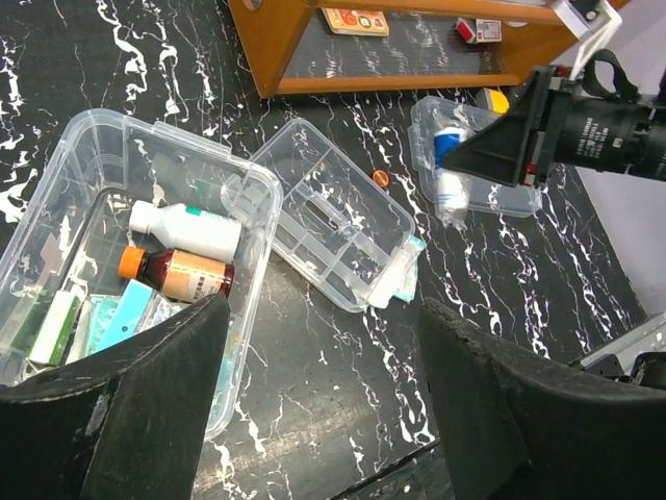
Input: Is the white bottle at (181, 226)'s pixel x-coordinate greater than half the image width?
[A] yes [B] no
Output: [B] no
Input: Suppose a hand presses on the camera-view left side of the white bottle at (181, 226) and shoves it sideways; will the white bottle at (181, 226) go toward the gripper or away from the gripper?
[A] toward the gripper [B] away from the gripper
Output: [A] toward the gripper
